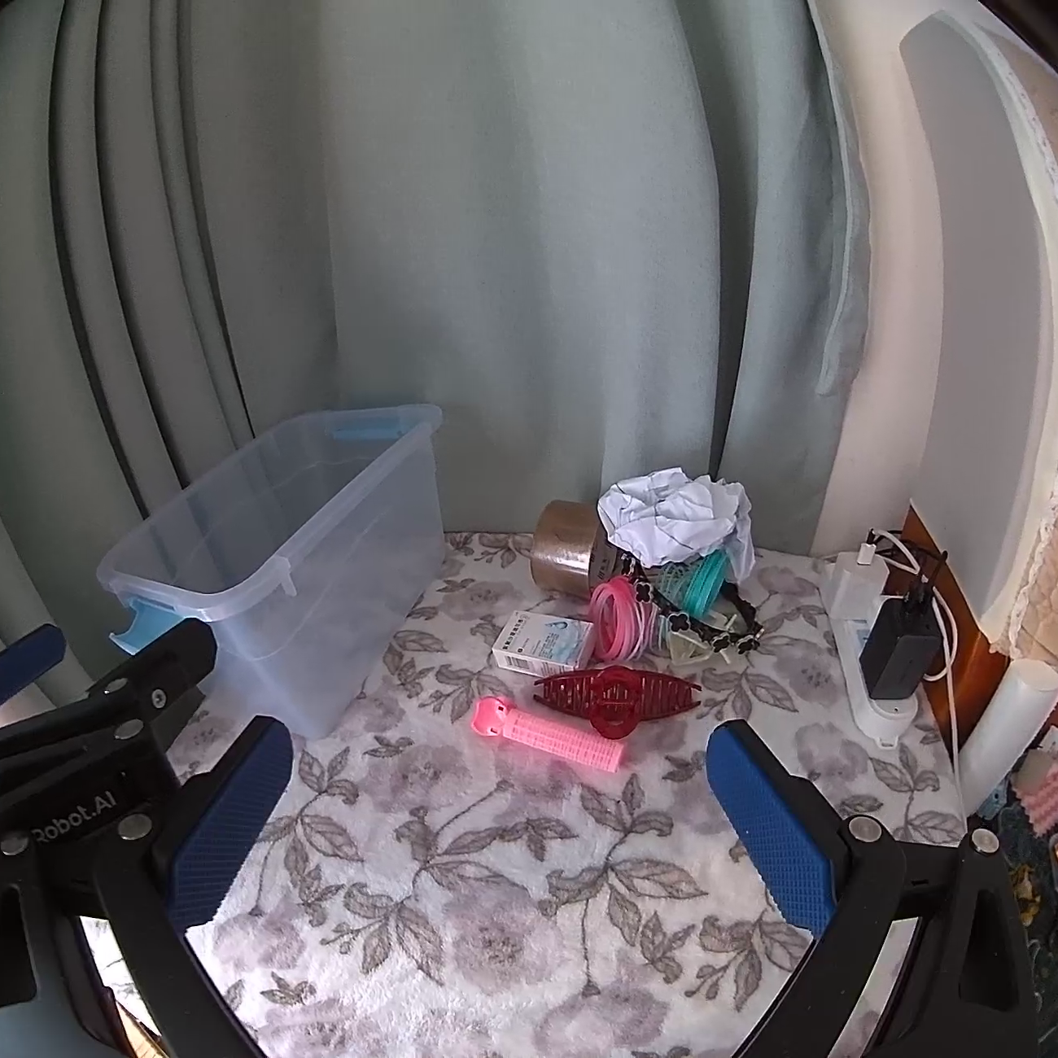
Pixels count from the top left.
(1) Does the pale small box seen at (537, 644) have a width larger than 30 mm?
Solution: Yes
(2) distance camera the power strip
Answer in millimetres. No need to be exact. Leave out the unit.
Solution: 237
